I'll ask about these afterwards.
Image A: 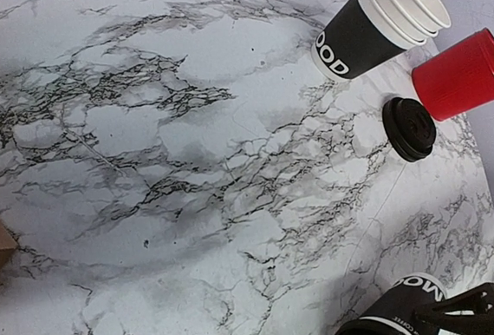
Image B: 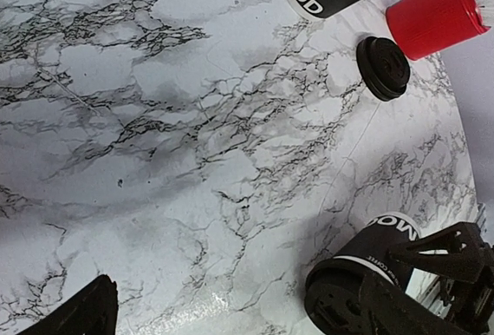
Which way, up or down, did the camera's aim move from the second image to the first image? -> up
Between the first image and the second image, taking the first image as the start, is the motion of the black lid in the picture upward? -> yes
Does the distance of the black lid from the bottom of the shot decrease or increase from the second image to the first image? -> decrease
